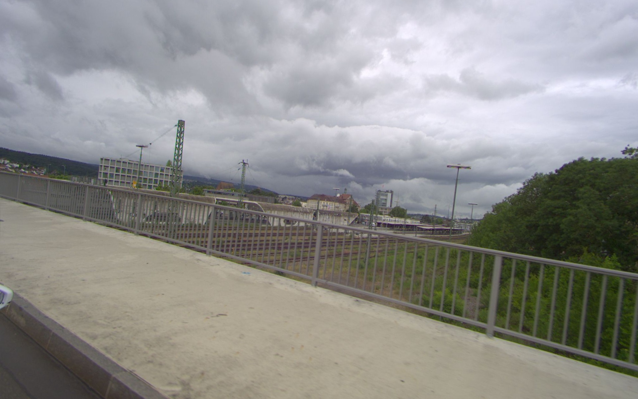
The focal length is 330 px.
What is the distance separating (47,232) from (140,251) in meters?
2.67

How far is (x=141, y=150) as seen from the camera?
28.9 m

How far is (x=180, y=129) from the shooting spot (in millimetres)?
26515

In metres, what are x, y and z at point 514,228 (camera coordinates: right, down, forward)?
(29.73, 2.91, 50.13)

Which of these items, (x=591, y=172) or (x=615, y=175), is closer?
(x=615, y=175)

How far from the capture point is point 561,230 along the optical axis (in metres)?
40.8

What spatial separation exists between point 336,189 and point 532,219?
3407 cm

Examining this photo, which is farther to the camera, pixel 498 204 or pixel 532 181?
pixel 498 204

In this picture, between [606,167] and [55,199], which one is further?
[606,167]

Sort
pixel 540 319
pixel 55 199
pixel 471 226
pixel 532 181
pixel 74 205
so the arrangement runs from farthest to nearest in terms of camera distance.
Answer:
pixel 471 226
pixel 532 181
pixel 540 319
pixel 55 199
pixel 74 205

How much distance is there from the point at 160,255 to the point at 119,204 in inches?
96.5

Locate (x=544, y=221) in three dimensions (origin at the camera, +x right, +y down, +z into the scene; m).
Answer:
(29.91, 1.72, 43.82)

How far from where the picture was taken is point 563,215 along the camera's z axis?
4120 centimetres

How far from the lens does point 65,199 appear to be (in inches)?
379

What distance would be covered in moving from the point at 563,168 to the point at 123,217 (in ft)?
188

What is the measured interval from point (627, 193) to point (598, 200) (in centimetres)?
573

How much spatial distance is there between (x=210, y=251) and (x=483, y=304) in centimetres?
3551

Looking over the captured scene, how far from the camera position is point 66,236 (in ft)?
24.4

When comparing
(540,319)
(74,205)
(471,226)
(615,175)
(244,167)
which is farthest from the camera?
(244,167)

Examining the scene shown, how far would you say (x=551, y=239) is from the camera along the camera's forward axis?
4226 cm

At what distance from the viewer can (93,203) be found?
8802 mm

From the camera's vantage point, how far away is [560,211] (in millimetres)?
41320

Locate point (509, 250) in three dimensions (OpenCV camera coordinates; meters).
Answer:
(28.98, 6.27, 50.36)
